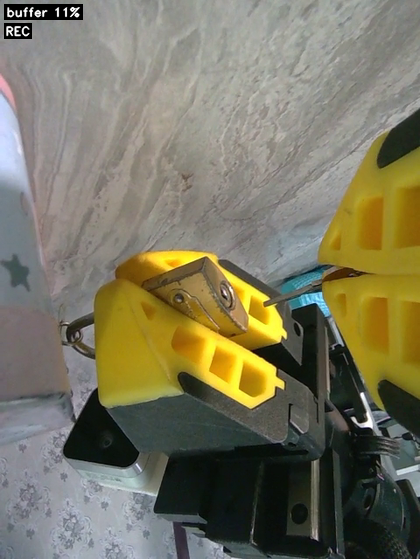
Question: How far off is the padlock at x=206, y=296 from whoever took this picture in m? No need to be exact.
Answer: 0.11 m

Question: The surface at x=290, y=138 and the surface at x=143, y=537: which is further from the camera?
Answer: The surface at x=143, y=537

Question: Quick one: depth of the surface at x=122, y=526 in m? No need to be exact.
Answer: 0.58 m

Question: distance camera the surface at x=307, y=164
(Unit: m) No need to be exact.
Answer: 0.15 m

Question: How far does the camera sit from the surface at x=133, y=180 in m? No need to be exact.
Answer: 0.13 m

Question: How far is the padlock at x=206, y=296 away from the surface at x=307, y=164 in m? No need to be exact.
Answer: 0.08 m

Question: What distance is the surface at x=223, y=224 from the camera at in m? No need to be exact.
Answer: 0.18 m

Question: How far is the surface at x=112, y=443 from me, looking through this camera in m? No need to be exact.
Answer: 0.16 m

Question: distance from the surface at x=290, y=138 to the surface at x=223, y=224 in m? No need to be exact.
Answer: 0.06 m

